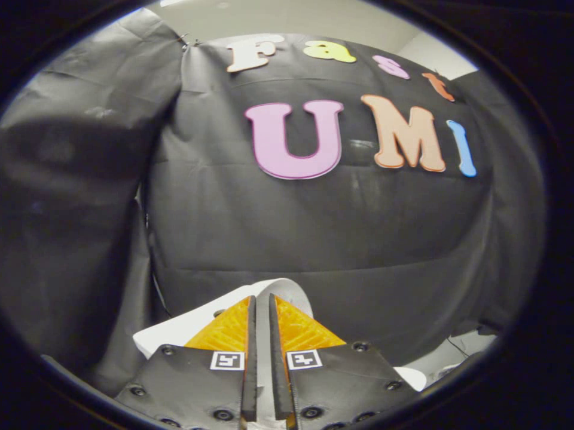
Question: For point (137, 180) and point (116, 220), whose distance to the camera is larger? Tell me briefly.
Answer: Point (137, 180), by depth.

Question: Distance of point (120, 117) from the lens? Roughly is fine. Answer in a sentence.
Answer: That's 31 cm.

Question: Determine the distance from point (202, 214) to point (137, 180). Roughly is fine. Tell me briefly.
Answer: approx 23 cm

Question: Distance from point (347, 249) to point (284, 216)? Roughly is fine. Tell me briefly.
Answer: About 23 cm apart.

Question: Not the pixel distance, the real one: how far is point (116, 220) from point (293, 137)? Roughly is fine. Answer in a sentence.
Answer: I get 56 cm.

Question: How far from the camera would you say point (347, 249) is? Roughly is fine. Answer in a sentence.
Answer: I'd estimate 57 cm.

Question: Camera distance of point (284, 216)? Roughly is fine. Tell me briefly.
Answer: 57 cm.

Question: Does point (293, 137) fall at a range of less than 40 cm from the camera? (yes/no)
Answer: No

